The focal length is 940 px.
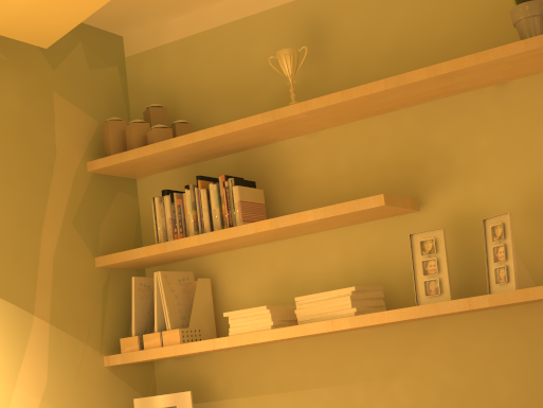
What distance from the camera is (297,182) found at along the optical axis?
3.79 meters

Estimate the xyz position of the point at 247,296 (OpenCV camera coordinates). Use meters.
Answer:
(-0.10, 0.38, 3.88)

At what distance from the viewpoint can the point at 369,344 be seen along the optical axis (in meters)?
3.55

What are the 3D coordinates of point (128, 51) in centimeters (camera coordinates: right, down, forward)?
(-64, -69, 433)

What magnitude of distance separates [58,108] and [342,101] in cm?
125

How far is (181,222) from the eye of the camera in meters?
3.80

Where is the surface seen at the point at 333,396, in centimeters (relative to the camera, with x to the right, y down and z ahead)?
(24, 74, 362)

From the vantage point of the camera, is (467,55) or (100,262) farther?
(100,262)

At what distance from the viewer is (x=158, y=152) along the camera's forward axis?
380cm

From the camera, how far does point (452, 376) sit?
132 inches

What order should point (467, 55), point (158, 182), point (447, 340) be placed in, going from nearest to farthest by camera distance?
point (467, 55) < point (447, 340) < point (158, 182)

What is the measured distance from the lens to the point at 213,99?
13.3ft

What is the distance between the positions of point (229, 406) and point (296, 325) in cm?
68

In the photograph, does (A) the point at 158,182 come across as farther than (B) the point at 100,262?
Yes

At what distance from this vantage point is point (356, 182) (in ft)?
11.9

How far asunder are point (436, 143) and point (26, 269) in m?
1.60

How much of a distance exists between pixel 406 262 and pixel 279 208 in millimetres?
608

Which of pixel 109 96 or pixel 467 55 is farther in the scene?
pixel 109 96

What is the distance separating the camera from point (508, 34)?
334 cm

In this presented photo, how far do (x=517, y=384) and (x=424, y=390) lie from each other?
14.0 inches

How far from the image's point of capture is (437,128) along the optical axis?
3.47 metres

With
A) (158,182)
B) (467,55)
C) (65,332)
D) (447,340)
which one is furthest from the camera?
(158,182)

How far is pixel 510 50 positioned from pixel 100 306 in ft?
6.39
